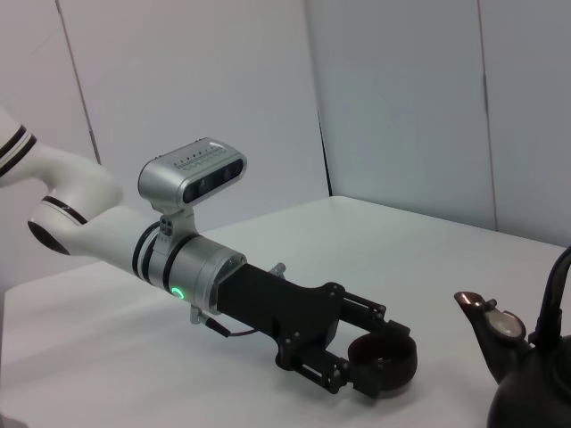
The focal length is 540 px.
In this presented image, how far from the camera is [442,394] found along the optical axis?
0.40 metres

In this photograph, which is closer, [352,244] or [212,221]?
[352,244]

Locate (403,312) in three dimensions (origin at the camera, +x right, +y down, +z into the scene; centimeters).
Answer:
(11.0, 9.6, 53.3)

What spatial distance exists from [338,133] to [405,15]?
0.909ft

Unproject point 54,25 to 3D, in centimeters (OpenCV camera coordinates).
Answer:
(-34.1, -27.4, 78.7)

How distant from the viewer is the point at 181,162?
435 mm

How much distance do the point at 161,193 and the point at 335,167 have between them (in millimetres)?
650

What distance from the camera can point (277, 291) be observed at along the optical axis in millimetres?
429

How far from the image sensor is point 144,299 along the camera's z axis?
680 mm

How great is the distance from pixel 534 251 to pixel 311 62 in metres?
0.55

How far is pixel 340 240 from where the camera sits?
786 mm

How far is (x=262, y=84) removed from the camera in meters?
0.96

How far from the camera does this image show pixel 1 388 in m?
0.51

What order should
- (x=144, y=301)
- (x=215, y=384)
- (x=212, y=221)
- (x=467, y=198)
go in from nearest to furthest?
(x=215, y=384)
(x=144, y=301)
(x=467, y=198)
(x=212, y=221)

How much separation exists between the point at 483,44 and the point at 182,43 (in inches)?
18.38

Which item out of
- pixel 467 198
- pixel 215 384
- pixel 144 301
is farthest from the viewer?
pixel 467 198

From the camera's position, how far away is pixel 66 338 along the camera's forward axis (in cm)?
60.2

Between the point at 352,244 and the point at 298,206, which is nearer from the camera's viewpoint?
the point at 352,244

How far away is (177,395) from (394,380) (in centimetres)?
18.1

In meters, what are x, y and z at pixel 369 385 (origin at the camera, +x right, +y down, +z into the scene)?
(0.056, 0.122, 0.390)

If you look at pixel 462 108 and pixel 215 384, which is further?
pixel 462 108

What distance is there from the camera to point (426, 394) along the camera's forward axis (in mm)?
400

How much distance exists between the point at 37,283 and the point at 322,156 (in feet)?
1.77
